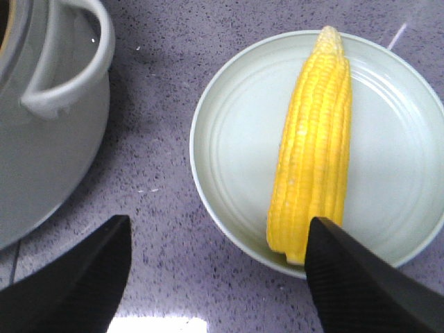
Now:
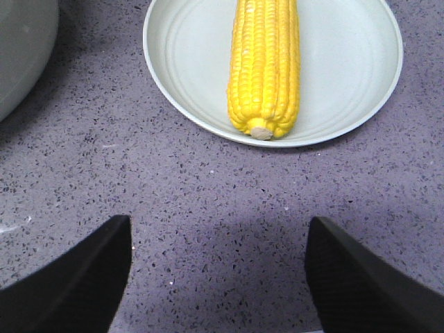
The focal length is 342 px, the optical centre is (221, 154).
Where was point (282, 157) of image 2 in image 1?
hidden
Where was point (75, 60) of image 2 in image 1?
[122, 140]
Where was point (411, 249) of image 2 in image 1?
out of view
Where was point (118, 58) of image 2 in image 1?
[163, 142]
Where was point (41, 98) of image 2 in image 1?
[89, 181]
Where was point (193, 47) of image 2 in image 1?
[237, 138]
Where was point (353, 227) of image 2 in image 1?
out of view
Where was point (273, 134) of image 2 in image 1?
hidden
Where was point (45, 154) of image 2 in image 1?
hidden
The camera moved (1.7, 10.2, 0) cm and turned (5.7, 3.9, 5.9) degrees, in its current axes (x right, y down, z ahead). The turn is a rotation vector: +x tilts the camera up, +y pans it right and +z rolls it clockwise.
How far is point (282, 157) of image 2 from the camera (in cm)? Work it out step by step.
In image 1: hidden, so can't triangulate
Estimated depth ≈ 24.6 cm
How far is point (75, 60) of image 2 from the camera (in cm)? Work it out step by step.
In image 1: (122, 140)
Lens distortion: small
Corrected for the turn = (122, 140) rotated by (-5.7, -3.9, -5.9) degrees = (97, 186)
Shift in y = 186 - 60 = 126 px
Pixels from centre = 186 - 154 = 32 px
Depth = (focal length · move down - pixels from centre · move ahead) / shift = (342 · 10.2 - 32 · 0) / 126 = (3488.4 - 0) / 126 = 3488.4 / 126 = 27.7 cm
